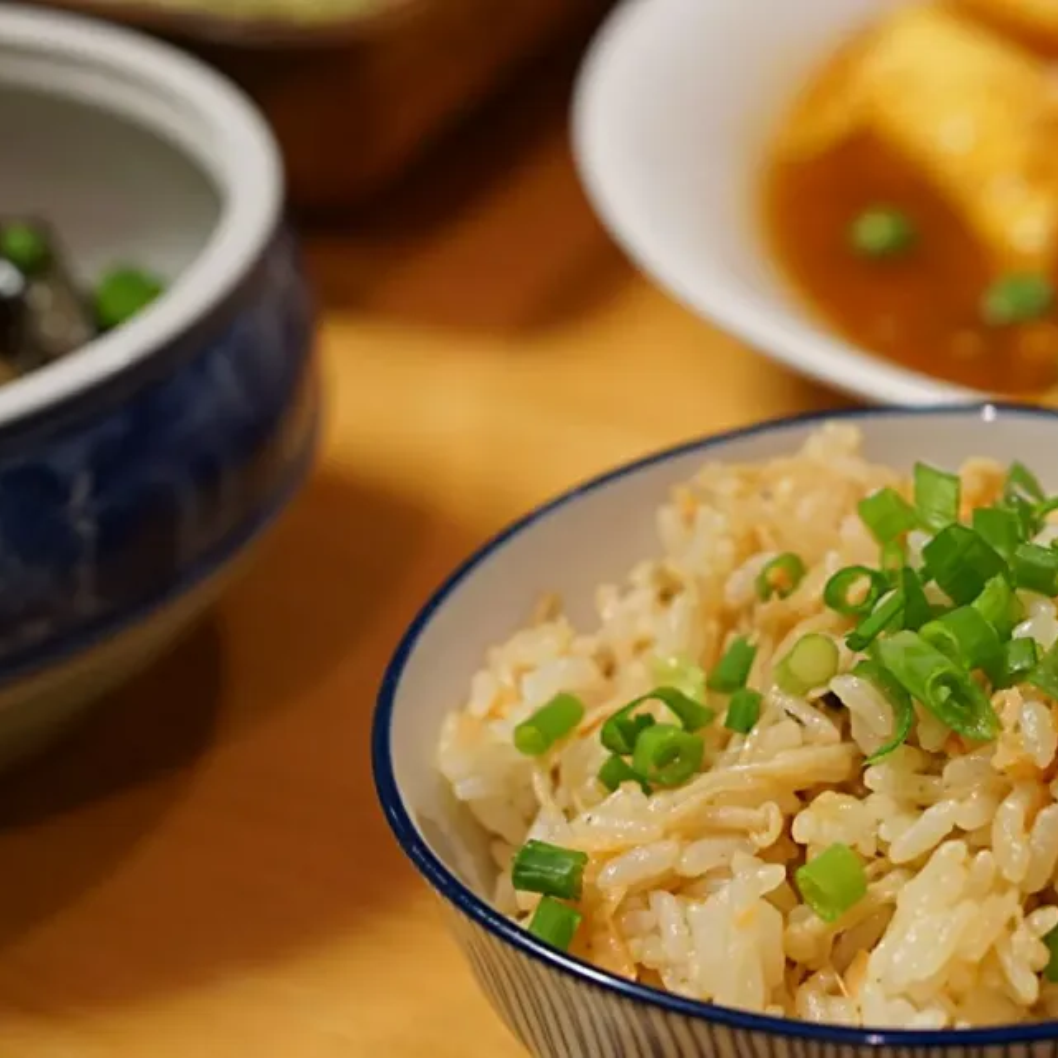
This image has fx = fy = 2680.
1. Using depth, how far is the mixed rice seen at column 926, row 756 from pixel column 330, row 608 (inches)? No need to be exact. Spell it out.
Six inches
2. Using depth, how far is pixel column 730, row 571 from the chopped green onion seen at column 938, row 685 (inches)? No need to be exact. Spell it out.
Two inches
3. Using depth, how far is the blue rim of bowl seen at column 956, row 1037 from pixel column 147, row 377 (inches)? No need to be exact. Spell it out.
Six inches
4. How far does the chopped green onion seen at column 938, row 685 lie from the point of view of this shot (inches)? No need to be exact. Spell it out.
Eleven inches
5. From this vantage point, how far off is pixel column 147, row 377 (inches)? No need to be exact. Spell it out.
Thirteen inches
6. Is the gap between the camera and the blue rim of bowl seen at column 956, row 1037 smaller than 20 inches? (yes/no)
Yes
